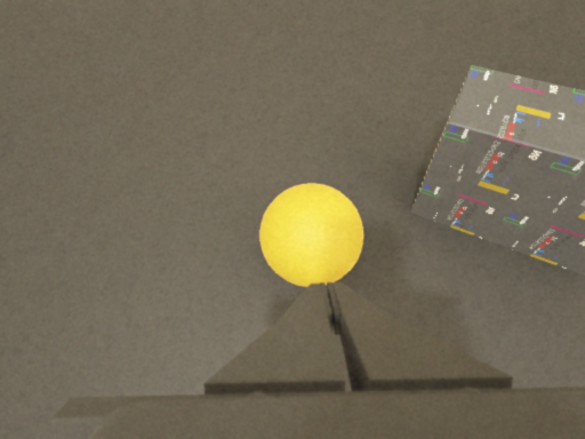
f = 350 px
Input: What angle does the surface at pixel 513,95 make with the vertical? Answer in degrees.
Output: 90
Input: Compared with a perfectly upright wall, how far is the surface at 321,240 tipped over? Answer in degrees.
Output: 54
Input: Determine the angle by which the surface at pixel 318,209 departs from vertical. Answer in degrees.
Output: 82
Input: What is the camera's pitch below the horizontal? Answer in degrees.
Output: 60
